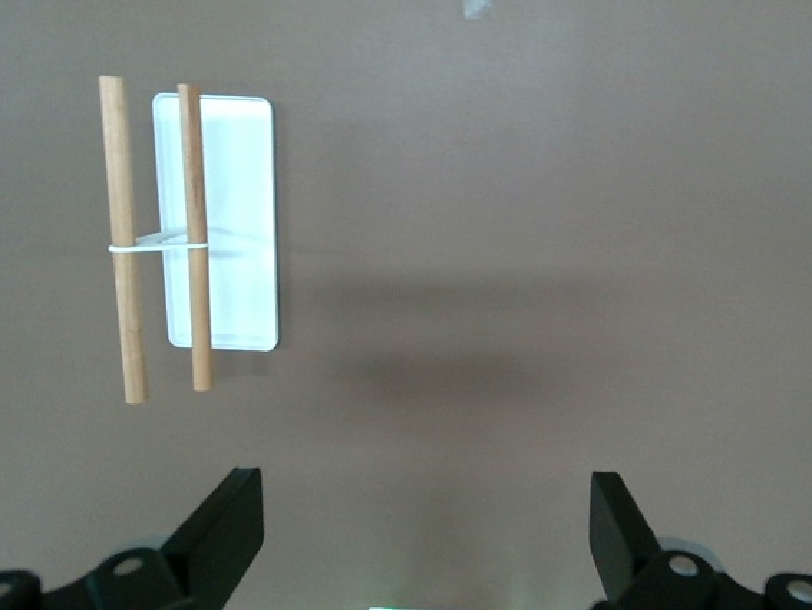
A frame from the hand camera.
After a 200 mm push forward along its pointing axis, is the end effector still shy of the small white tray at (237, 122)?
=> Yes.
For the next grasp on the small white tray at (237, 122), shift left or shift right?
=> Left.
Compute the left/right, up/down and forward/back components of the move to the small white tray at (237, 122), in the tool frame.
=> Left by 196 mm, up by 167 mm, forward by 355 mm.
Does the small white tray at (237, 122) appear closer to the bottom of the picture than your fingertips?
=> No.
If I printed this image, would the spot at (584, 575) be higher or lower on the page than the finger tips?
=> Lower.
